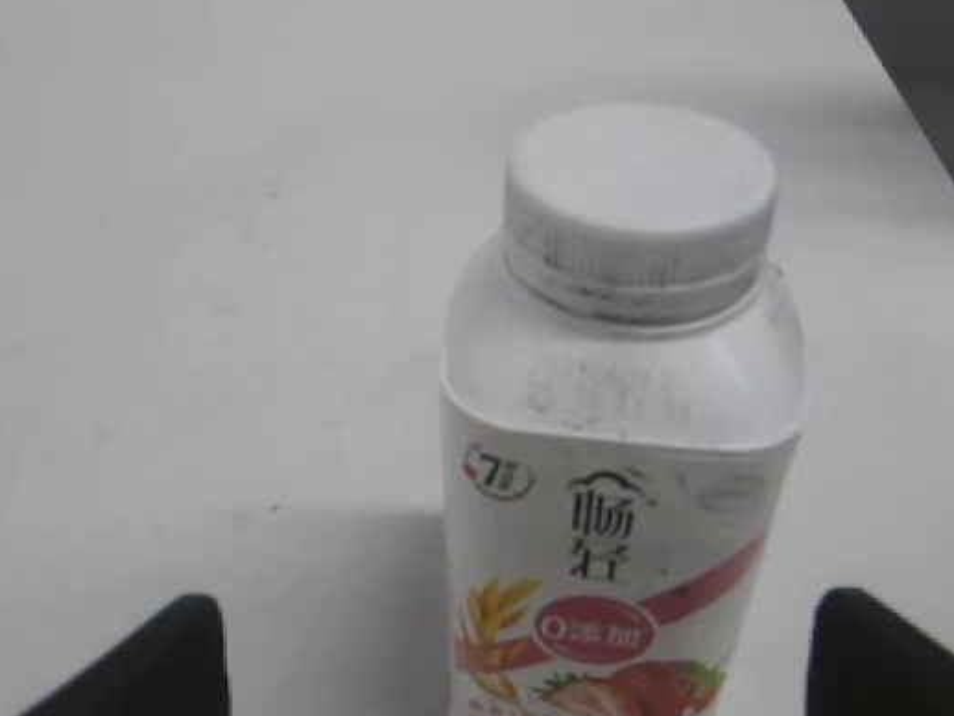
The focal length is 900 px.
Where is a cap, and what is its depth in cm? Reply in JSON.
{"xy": [639, 203], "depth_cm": 12.1}
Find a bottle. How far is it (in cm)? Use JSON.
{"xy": [622, 382], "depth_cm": 12.7}
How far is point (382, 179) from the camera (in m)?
0.350
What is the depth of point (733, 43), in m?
0.436
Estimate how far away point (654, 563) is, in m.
0.140
